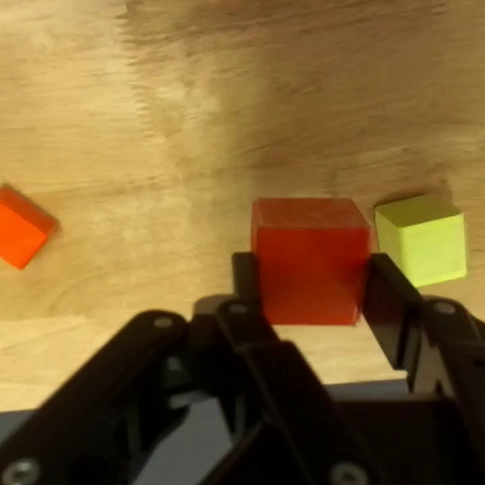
Looking at the red block @ x=309, y=231, how wide is it? Roughly is fine. about 4 centimetres
the bright yellow block @ x=419, y=221 broader than 9 centimetres
Return a boolean. false
distance camera the red block @ x=309, y=231
Roughly is fine. about 16 centimetres
